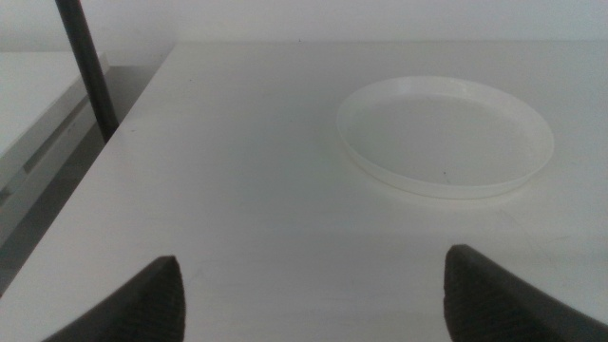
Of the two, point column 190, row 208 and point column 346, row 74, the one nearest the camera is point column 190, row 208.
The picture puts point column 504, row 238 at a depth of 30 cm.
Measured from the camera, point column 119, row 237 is 31 cm away.
